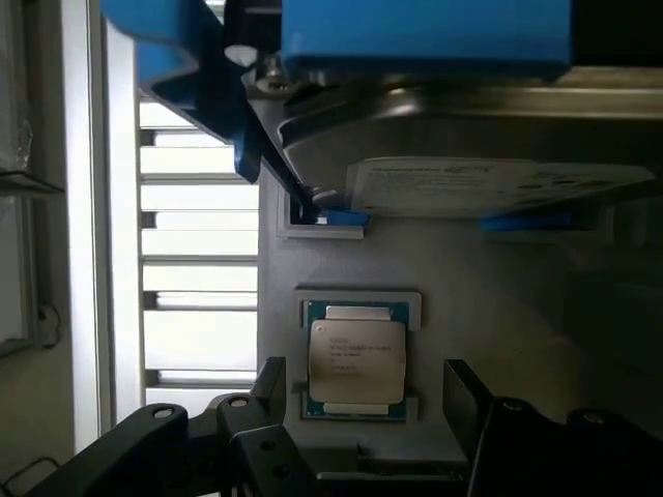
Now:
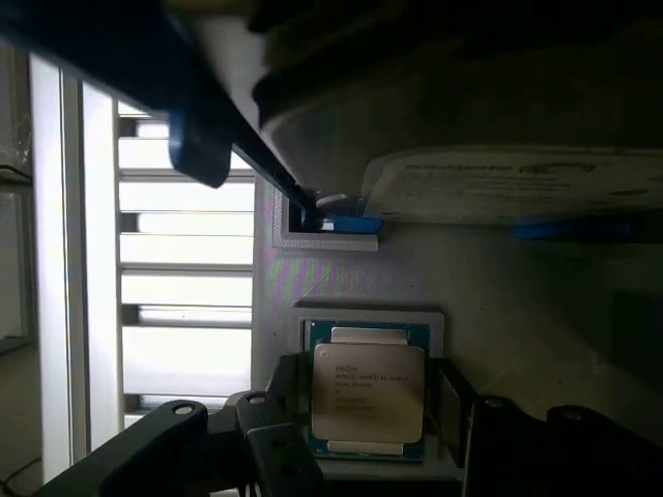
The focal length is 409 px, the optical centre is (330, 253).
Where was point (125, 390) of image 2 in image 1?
[147, 367]
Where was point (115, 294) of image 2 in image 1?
[137, 282]
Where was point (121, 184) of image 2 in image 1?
[142, 187]
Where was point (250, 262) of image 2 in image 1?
[255, 253]
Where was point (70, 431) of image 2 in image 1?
[98, 403]
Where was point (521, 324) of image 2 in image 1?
[488, 302]
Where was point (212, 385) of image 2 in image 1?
[223, 360]
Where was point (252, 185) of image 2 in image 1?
[256, 187]
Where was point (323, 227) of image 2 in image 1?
[318, 221]
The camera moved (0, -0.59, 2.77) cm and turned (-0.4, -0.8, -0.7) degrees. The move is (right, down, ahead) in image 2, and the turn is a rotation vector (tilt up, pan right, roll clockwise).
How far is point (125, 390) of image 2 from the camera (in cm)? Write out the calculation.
Match in image 1: (147, 367)
Lens distortion: small
With the camera's turn undone = (147, 367) rotated by (0.4, 0.8, 0.7) degrees = (153, 361)
Parallax in y = 361 - 390 = -29 px
Pixels from centre = 361 - 253 = 108 px
Depth = (focal length × move down - pixels from centre × move ahead) / parallax = (409 × (-0.59) - 108 × 2.77) / (-29) = (-241.31 - 299.16) / (-29) = -540.47 / (-29) = 18.6 cm
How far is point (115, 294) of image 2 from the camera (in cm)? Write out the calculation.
Match in image 1: (137, 282)
Lens distortion: small
With the camera's turn undone = (137, 282) rotated by (0.4, 0.8, 0.7) degrees = (144, 277)
Parallax in x = 144 - 115 = 29 px
Pixels from centre = 144 - 330 = -186 px
Depth = (focal length × move right - pixels from centre × move ahead) / parallax = (409 × 0 - (-186) × 2.77) / 29 = (0 - (-515.22)) / 29 = 515.22 / 29 = 17.8 cm
